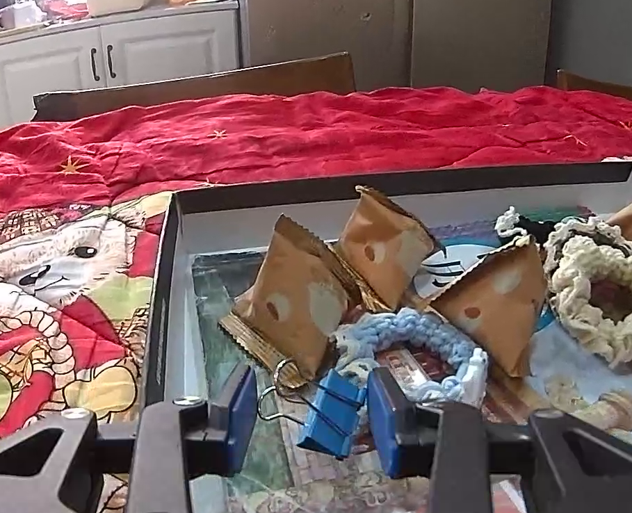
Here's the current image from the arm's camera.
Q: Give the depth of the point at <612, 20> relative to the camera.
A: About 46.1 inches.
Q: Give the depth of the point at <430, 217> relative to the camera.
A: About 11.9 inches.
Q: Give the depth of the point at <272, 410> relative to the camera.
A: About 7.4 inches.
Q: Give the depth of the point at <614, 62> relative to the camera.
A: About 47.3 inches.
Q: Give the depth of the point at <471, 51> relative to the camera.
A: About 53.9 inches.
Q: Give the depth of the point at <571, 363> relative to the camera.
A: About 8.1 inches.
